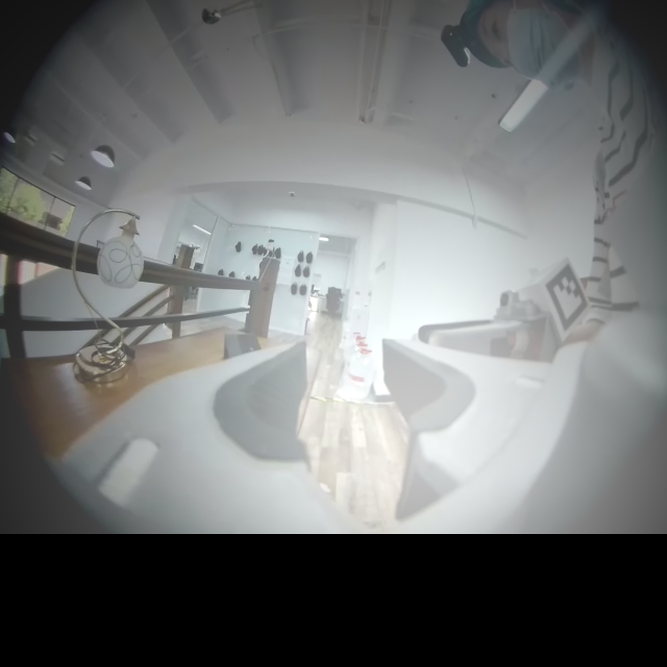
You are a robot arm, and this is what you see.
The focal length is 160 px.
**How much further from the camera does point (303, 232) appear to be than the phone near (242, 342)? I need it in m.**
~3.30 m

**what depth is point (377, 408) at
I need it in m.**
~1.22 m

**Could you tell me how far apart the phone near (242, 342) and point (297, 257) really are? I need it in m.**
~3.29 m

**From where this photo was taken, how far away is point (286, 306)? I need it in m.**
~3.46 m

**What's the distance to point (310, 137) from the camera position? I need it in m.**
~1.84 m

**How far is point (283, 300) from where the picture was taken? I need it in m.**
~3.48 m

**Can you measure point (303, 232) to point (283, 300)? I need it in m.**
~1.73 m

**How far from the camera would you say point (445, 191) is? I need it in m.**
~1.69 m

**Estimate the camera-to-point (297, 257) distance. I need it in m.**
~3.68 m

